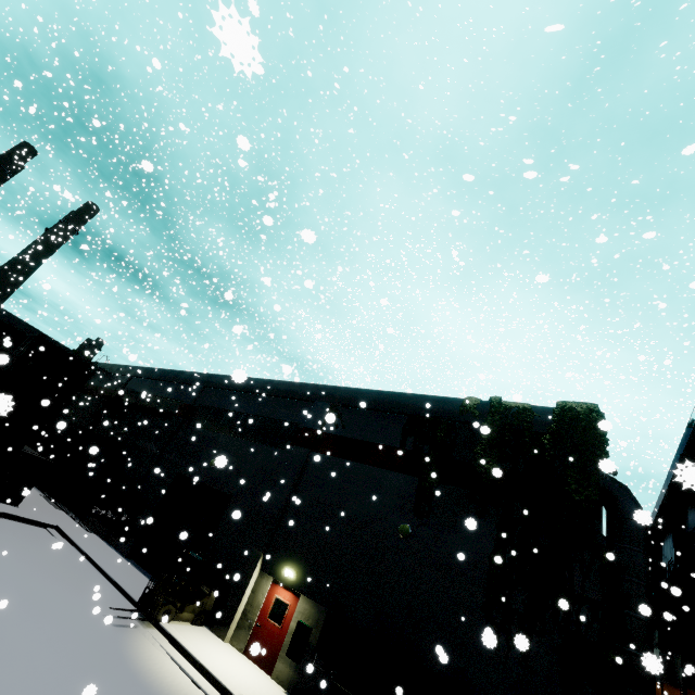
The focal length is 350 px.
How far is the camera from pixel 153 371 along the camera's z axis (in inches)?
1125

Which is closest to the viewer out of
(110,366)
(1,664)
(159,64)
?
(159,64)

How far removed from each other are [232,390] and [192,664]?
44.8ft

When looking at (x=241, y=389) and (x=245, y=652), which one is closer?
(x=245, y=652)

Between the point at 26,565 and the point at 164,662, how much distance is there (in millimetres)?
6783

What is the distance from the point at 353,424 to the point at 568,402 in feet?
28.2

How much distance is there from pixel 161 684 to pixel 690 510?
1131 inches

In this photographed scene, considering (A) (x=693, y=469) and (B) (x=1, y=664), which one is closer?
(A) (x=693, y=469)

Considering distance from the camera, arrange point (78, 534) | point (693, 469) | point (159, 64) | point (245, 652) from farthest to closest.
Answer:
point (78, 534) → point (245, 652) → point (159, 64) → point (693, 469)

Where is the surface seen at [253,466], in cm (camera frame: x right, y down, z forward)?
(-471, 596, 1742)

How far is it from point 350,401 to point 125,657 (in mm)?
11215

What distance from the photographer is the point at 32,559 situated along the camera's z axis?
13.1 m

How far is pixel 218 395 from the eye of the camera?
2255 centimetres

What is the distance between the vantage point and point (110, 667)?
28.8 feet

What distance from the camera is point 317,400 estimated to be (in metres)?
17.8

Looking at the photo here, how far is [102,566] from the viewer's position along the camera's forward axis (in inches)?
583

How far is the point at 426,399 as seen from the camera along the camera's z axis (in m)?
14.9

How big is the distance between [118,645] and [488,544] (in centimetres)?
1122

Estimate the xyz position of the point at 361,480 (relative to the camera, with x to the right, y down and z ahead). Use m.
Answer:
(0.56, 5.44, 14.21)

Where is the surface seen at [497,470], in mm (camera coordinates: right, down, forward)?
(2588, 2121, 5980)

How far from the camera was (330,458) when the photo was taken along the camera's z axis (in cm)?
1555

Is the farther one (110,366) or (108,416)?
(110,366)

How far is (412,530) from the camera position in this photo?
478 inches
